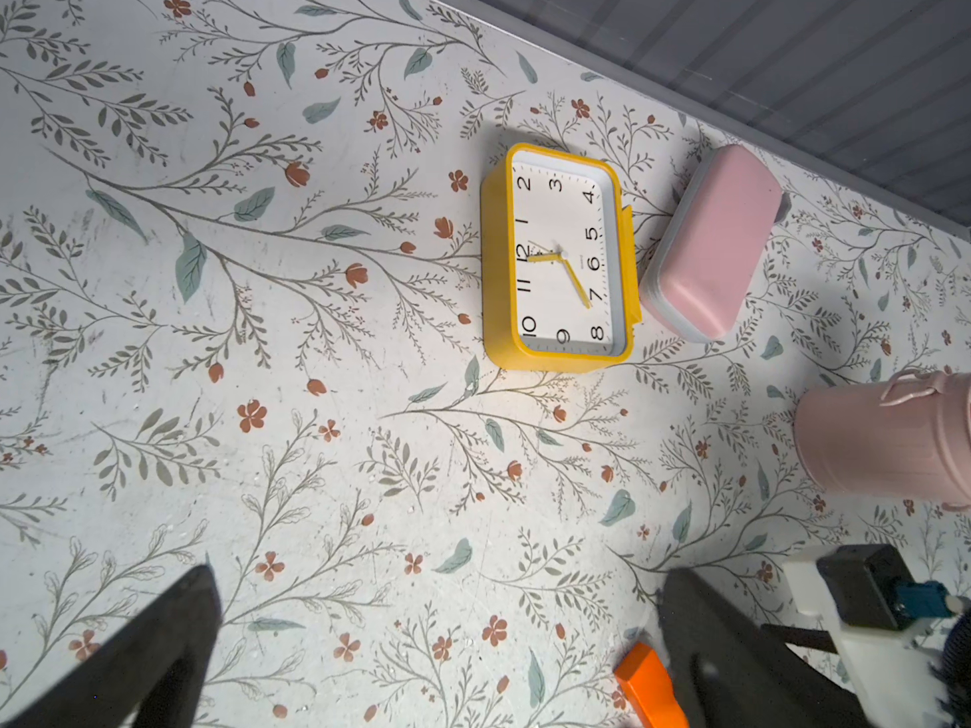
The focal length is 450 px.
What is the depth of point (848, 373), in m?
0.445
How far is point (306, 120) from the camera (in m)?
0.308
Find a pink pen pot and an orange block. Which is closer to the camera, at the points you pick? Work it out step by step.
Pink pen pot: pixel (884, 438), depth ≈ 34.1 cm
Orange block: pixel (645, 681), depth ≈ 29.3 cm
Depths: 29.3 < 34.1
Answer: orange block
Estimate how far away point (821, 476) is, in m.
0.391
